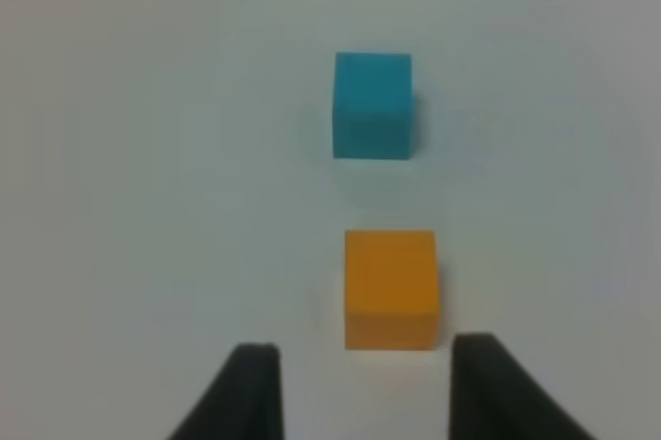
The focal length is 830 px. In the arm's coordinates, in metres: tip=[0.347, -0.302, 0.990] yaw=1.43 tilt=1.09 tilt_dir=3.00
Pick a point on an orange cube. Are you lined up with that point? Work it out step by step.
Orange cube: pixel (390, 288)
Spot straight below the gripper: below the picture
Offset right in the picture ≈ 0.033 m
Offset up in the picture ≈ 0.132 m
Picture right, in the arm's axes = (cos(yaw), sin(yaw)) = (cos(1.43), sin(1.43)) = (0.140, 0.990)
Picture up, in the arm's axes = (-sin(yaw), cos(yaw)) = (-0.990, 0.140)
Move = offset right · picture right + offset up · picture up = 0.033 · (0.140, 0.990) + 0.132 · (-0.990, 0.140) = (-0.126, 0.051) m
Goal = tip + move = (0.347, -0.302) + (-0.126, 0.051) = (0.221, -0.251) m
Length of the move = √((-0.126)² + 0.051²) = 0.136 m
Lined up (within 0.02 m)? 0.136 ≥ 0.02, so no
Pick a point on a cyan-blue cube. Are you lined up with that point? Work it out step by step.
Cyan-blue cube: pixel (370, 105)
Spot straight below the gripper: below the picture
Offset right in the picture ≈ 0.029 m
Offset up in the picture ≈ 0.231 m
Picture right, in the arm's axes = (cos(yaw), sin(yaw)) = (cos(1.43), sin(1.43)) = (0.140, 0.990)
Picture up, in the arm's axes = (-sin(yaw), cos(yaw)) = (-0.990, 0.140)
Move = offset right · picture right + offset up · picture up = 0.029 · (0.140, 0.990) + 0.231 · (-0.990, 0.140) = (-0.225, 0.061) m
Goal = tip + move = (0.347, -0.302) + (-0.225, 0.061) = (0.122, -0.241) m
Length of the move = √((-0.225)² + 0.061²) = 0.233 m
Lined up (within 0.02 m)? 0.233 ≥ 0.02, so no
